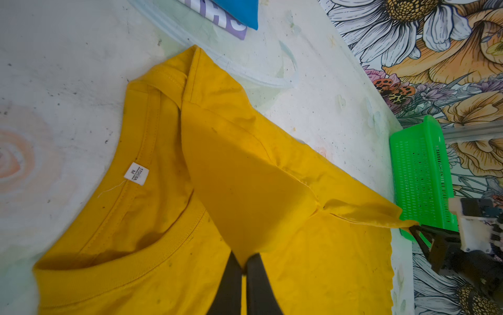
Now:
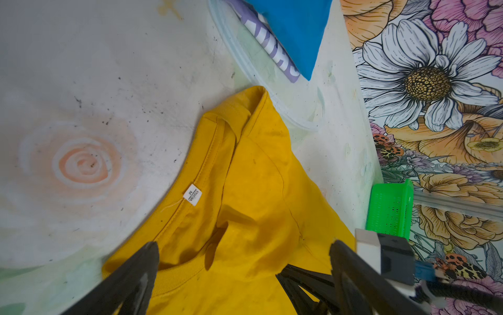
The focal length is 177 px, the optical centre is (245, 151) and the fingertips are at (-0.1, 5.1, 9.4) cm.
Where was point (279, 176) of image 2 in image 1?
[251, 137]
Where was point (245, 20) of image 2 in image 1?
out of view
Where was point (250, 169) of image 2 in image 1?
[209, 137]
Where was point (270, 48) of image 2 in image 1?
[196, 5]
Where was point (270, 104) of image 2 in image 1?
[207, 61]
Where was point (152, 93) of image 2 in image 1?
[56, 75]
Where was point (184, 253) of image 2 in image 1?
[144, 238]
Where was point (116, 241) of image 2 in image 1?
[50, 237]
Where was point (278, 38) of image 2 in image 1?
out of view
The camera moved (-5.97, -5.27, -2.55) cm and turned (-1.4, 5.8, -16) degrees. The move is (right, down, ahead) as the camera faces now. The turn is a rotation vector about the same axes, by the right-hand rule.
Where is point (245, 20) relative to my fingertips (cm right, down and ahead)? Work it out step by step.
Match in image 1: out of view, so can't triangulate
Depth ≈ 18.7 cm
Right of the camera ≈ 0.0 cm
Down from the camera ≈ -12.9 cm
From the fingertips = (right, down, depth) - fingertips = (0.0, -12.9, 18.7) - (-0.1, 5.1, 9.4) = (0.1, -18.0, 9.3) cm
Would closing now pinch that exact spot? no
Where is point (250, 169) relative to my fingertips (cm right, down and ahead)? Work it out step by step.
Match in image 1: (209, 137)
Lens distortion: small
Corrected for the turn = (209, 137) rotated by (1.4, -5.8, 16) degrees = (196, 120)
Shift in x = 196 - 250 = -54 px
Pixels from centre = 196 - 245 = -49 px
Depth = (focal length · move right - pixels from centre · move ahead) / shift = (177 · (-5.97) - (-49) · (-2.55)) / (-54) = (-1056.69 - 124.95) / (-54) = -1181.64 / (-54) = 21.9 cm
Right of the camera ≈ 0.7 cm
Down from the camera ≈ 2.0 cm
From the fingertips = (right, down, depth) - fingertips = (0.7, 2.0, 21.9) - (-0.1, 5.1, 9.4) = (0.8, -3.1, 12.5) cm
Would closing now pinch that exact spot? no
